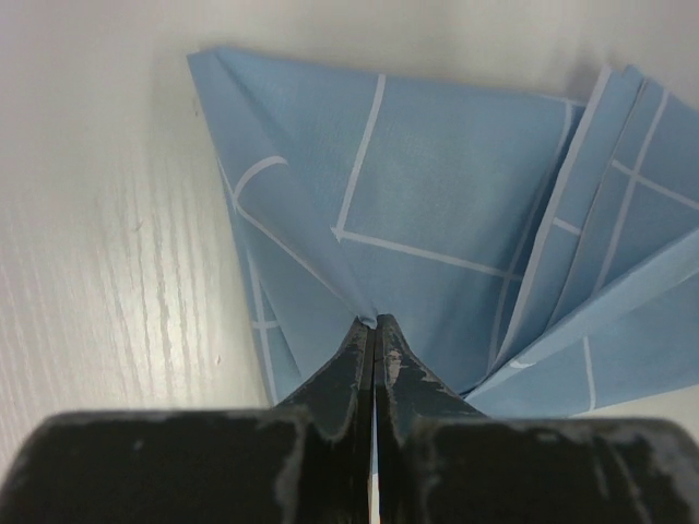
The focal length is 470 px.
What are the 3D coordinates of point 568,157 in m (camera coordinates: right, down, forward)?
(0.097, -0.046, 0.203)

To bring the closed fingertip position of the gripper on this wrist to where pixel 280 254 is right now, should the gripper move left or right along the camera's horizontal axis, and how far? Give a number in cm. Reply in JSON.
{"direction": "left", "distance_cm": 3.6}

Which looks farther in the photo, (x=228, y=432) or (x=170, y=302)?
(x=170, y=302)

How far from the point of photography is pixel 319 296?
0.617 ft

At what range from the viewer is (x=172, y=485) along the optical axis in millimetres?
31

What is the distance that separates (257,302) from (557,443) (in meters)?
0.18

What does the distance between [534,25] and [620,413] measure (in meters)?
0.21

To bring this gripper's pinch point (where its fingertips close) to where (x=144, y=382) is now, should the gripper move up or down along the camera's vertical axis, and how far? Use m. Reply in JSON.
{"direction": "down", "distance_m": 0.032}

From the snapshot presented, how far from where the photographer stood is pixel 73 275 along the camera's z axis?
19.1 cm

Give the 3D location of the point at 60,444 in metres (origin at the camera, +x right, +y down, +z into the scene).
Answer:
(-0.020, 0.013, 0.033)

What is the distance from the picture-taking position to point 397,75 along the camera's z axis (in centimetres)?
19.6

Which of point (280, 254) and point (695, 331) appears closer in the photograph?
point (280, 254)

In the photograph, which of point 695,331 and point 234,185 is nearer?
point 234,185

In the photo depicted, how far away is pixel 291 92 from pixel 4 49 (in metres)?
0.10

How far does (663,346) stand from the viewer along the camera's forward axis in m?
0.24

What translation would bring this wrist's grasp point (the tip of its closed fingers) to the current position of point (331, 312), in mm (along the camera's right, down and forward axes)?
(-15, 1, 40)

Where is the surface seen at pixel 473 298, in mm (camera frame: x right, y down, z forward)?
(58, 17, 218)

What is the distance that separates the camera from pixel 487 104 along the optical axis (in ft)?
0.64

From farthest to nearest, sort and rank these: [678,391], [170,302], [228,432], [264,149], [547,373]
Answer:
[678,391]
[547,373]
[170,302]
[264,149]
[228,432]

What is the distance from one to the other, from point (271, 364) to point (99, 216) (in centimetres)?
9.0

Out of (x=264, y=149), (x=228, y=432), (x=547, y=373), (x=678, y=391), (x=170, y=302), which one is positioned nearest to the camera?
(x=228, y=432)

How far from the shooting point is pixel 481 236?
21.0cm

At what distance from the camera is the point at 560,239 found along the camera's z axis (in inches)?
8.32

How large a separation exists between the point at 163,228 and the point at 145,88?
5.3cm

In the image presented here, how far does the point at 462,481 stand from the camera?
0.098 feet

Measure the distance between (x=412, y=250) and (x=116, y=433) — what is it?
0.586 ft

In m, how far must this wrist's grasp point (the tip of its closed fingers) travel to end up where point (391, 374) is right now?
0.06
